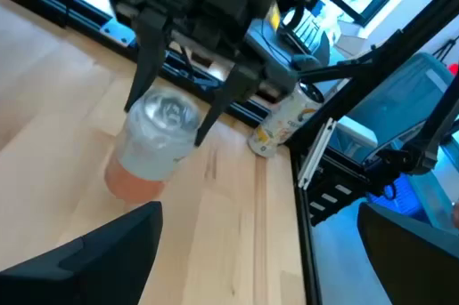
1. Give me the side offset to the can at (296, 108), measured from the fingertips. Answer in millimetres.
Estimate: 94 mm right.
